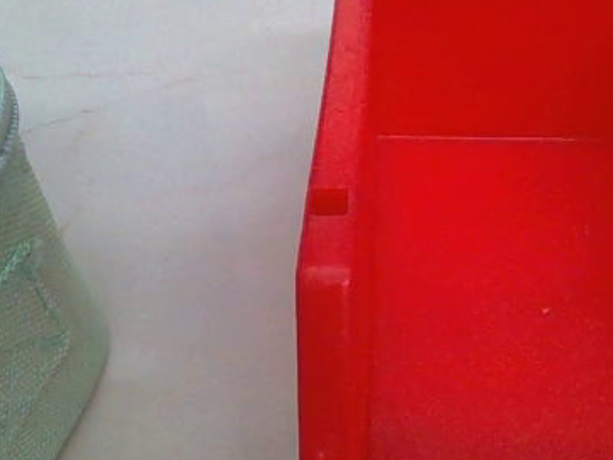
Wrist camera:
Can you tell if the red tray at (325,355) is more than 3 inches away from the camera? Return JSON.
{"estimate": true}
Tell me which of the spot at (231,172) and the spot at (277,82) is more distant from the lens. Return JSON.
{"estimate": "spot at (277,82)"}
Checking: how far is the spot at (449,372) from my camera right now, in inches? A rough figure will do. Return JSON.
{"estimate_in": 7}
Find the depth of the spot at (28,80). Report lengths in inches. A rough figure will do. Return JSON.
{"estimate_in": 12}
Length of the straight line joining the red tray at (325,355) and the spot at (94,357), in inches? A rough figure will do. Return JSON.
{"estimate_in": 4}
Estimate, in the real 3D scene, the distance from the spot at (508,408) to the spot at (231,172). Report lengths in inches. A rough figure will do. Return JSON.
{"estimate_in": 5}
how far apart the spot at (472,265) and the spot at (28,80)
Report lengths in inches. A rough figure will do. Return JSON.
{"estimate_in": 8}
